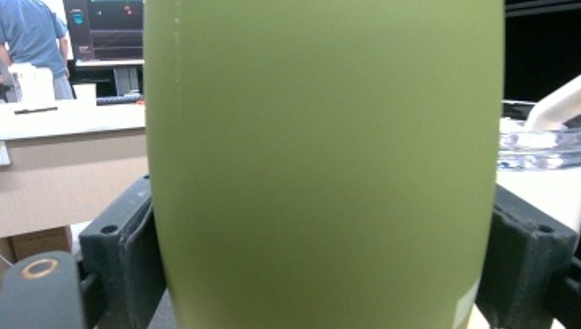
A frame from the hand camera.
<question>So how far away from us is the spot at (40, 29) in this picture?</question>
<answer>roughly 256 centimetres</answer>
<question>Range to the spot at (47, 273)?</question>
<answer>roughly 6 centimetres</answer>
<question>For this image, determine the depth of the spot at (8, 12).</question>
<answer>roughly 245 centimetres</answer>
<question>How far away does the spot at (127, 154) sit from the point where this was shot?</question>
<answer>roughly 131 centimetres</answer>
<question>From this vantage point, how far off is the spot at (106, 117)?</question>
<answer>roughly 124 centimetres</answer>
<question>The spot at (101, 81) further away than the spot at (132, 64)? Yes or no?</question>
<answer>yes</answer>
